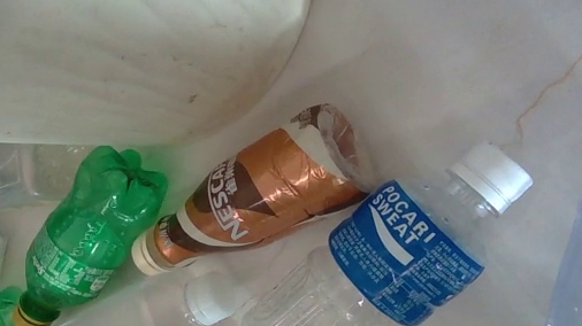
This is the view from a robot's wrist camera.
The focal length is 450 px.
> Suppose a lens blur is added that grows stronger with distance from the camera. Which of the white cap @ (489, 172) or the green bottle @ (85, 238) would be more blurred?
the green bottle
> If this photo were mirrored by mistake, on which side of the white cap @ (489, 172) would the green bottle @ (85, 238) appear, left or right?
right
> If you packed items into a bag while scanning the picture left to right, would the white cap @ (489, 172) go in after the green bottle @ (85, 238)?
yes
> Discarding the one that sits lower in the picture, which of the green bottle @ (85, 238) or the white cap @ (489, 172) is kept?
the white cap
> With equal real widths, which would appear narrower in the image: the green bottle @ (85, 238) or the white cap @ (489, 172)?
the green bottle
